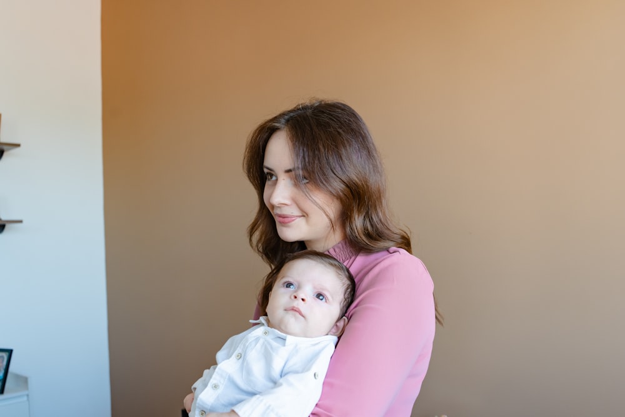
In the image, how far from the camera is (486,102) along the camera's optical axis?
1.96 metres

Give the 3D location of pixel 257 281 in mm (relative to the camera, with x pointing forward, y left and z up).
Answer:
(2668, 263, -345)

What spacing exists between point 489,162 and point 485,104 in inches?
8.1

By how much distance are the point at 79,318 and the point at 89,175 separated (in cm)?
86

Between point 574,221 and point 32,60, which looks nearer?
point 574,221

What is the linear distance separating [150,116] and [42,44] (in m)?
0.77

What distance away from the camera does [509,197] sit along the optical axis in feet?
6.30

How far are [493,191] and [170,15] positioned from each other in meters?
2.07

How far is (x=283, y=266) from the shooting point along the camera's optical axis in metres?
1.27

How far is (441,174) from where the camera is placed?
6.74ft

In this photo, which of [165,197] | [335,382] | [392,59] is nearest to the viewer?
[335,382]

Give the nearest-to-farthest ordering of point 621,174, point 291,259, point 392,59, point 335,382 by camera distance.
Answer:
point 335,382, point 291,259, point 621,174, point 392,59

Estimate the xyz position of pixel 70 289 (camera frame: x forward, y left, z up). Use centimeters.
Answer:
(332, 143, -48)

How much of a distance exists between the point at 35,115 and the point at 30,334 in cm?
124

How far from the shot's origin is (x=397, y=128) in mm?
2168

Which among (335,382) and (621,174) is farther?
(621,174)

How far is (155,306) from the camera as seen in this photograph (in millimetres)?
3162

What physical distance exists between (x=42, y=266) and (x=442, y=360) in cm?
234

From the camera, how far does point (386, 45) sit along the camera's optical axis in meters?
2.21

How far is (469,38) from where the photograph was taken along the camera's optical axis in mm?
2002

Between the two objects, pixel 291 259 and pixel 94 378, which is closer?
pixel 291 259

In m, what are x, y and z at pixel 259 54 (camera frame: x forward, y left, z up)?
(2.67, 0.25, 0.74)

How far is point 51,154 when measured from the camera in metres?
3.26
